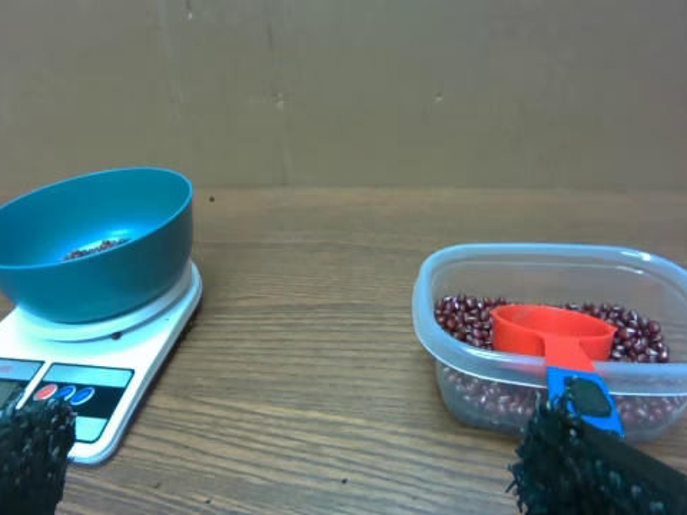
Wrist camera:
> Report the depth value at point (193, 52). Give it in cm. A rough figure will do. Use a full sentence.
Relative to the camera, point (193, 52) sits at a depth of 56cm.
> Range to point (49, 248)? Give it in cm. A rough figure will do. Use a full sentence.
From where the picture was taken, point (49, 248) is about 40cm away.
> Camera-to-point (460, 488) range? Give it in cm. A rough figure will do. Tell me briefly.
The camera depth at point (460, 488) is 26cm.
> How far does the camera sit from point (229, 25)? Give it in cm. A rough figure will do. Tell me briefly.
Measured from the camera, point (229, 25) is 54cm away.
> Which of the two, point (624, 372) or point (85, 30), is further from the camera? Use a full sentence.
Of point (624, 372) and point (85, 30), the camera is farther from point (85, 30).
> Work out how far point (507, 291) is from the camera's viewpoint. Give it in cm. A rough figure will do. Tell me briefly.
The camera is separated from point (507, 291) by 34cm.
